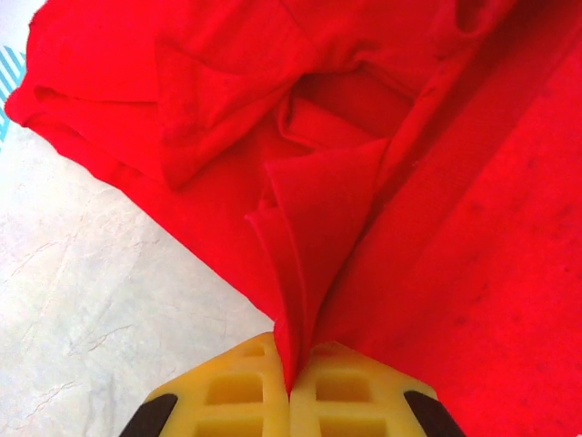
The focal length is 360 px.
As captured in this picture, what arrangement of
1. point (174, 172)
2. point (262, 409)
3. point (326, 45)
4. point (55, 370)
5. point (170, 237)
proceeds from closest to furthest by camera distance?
point (262, 409)
point (326, 45)
point (174, 172)
point (170, 237)
point (55, 370)

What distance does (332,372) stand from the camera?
7.1 centimetres

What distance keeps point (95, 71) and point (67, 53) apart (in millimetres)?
31

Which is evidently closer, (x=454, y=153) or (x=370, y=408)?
(x=370, y=408)

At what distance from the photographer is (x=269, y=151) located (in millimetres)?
191

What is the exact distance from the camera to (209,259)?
0.660 ft

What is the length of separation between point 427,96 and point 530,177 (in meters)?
0.050

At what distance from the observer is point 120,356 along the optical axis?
0.803 feet

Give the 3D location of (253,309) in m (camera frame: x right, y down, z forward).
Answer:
(-0.018, 0.049, 0.196)

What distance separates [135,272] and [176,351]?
61 mm

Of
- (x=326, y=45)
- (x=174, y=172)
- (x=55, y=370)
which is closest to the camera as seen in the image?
(x=326, y=45)

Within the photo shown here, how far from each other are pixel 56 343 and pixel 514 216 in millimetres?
320

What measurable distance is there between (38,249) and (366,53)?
11.65 inches

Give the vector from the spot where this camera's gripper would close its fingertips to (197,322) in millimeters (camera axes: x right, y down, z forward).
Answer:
(-54, 27, 121)

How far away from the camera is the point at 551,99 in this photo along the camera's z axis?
0.425 feet

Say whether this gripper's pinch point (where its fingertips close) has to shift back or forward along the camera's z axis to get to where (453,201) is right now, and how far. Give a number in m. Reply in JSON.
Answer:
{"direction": "forward", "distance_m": 0.046}

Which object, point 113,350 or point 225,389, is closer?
point 225,389

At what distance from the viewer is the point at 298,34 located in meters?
0.173

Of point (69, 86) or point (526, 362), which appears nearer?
point (526, 362)

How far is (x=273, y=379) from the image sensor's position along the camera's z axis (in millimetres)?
70

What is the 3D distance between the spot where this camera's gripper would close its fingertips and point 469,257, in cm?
8.8

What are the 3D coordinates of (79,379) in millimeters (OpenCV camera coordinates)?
(-155, 119, 265)

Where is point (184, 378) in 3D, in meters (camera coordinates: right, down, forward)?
(-0.020, 0.031, 0.068)

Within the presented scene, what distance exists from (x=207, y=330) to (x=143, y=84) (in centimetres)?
15.3

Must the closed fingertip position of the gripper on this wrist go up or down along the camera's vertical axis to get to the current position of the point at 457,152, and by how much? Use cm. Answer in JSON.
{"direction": "up", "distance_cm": 6.2}

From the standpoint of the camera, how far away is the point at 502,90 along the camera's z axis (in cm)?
13.6

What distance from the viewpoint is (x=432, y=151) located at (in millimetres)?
142
